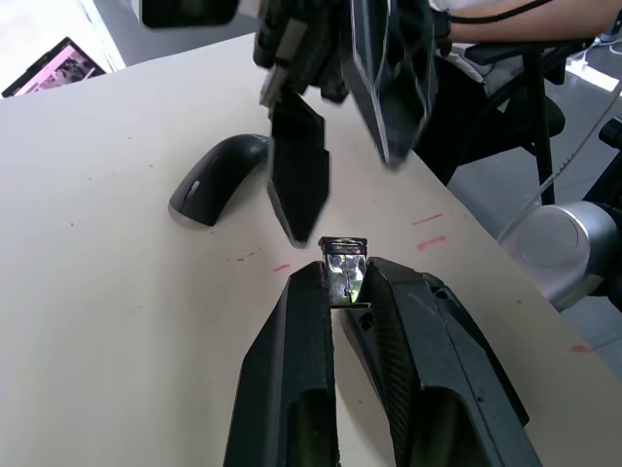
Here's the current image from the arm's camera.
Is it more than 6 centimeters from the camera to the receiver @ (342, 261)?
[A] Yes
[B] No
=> [A] Yes
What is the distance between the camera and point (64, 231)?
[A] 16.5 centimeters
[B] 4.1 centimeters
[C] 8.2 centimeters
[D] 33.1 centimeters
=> [D] 33.1 centimeters
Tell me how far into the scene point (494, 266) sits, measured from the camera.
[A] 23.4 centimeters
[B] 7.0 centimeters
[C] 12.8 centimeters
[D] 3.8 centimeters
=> [A] 23.4 centimeters
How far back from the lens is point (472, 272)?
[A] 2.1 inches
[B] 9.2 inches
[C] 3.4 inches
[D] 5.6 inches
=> [B] 9.2 inches
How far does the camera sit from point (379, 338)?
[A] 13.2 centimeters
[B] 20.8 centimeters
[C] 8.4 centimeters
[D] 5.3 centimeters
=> [C] 8.4 centimeters
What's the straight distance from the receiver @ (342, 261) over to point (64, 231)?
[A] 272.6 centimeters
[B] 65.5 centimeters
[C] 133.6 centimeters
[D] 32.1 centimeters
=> [D] 32.1 centimeters
